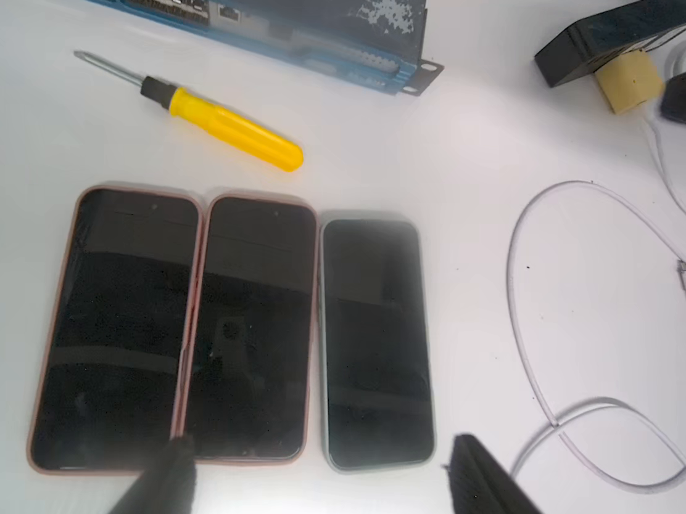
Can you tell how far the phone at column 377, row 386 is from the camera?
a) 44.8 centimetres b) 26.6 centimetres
b
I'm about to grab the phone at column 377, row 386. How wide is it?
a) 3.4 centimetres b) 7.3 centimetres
b
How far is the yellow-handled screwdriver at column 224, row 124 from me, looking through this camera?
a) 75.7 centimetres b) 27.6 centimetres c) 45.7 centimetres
b
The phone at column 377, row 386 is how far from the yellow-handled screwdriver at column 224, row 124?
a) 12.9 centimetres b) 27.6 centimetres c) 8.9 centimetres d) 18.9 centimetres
d
